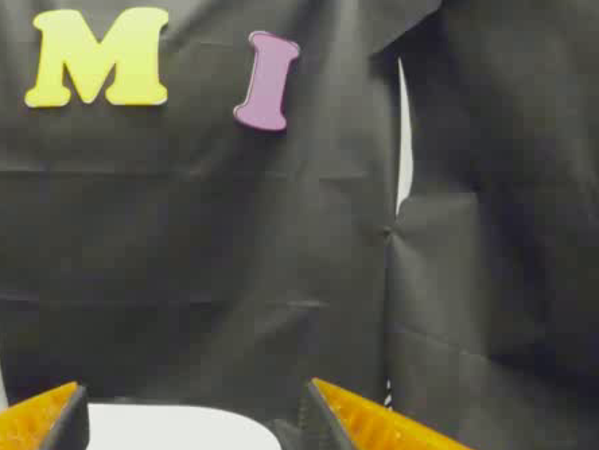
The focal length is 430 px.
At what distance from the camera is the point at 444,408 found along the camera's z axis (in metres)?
0.817

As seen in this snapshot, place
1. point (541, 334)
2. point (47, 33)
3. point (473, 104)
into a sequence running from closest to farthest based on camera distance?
1. point (541, 334)
2. point (473, 104)
3. point (47, 33)

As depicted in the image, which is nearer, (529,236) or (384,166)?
(529,236)

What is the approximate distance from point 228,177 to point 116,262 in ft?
1.313

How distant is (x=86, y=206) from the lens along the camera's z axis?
1.039 meters

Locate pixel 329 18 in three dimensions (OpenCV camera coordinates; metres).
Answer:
(0.120, -0.690, 1.145)

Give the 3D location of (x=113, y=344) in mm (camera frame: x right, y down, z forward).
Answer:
(-512, 395, 1107)

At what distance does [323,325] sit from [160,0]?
3.782 ft

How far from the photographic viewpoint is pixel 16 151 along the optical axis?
959 mm

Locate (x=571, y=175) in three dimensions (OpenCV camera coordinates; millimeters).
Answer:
(430, -82, 567)

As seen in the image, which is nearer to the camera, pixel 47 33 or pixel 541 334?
pixel 541 334

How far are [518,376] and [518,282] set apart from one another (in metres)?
0.195

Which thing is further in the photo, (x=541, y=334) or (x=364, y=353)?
(x=364, y=353)

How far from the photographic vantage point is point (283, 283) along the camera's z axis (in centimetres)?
120.5

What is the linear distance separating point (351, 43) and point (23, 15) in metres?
0.949

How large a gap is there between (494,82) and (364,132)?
47.4 cm

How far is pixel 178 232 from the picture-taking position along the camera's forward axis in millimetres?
1122

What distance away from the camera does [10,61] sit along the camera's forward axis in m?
0.915

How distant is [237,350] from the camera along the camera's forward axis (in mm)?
1195

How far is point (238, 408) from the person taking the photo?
1.194 metres

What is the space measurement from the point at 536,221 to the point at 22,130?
1.207 metres

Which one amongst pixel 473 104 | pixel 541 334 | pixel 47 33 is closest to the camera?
pixel 541 334

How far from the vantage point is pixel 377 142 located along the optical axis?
1107mm
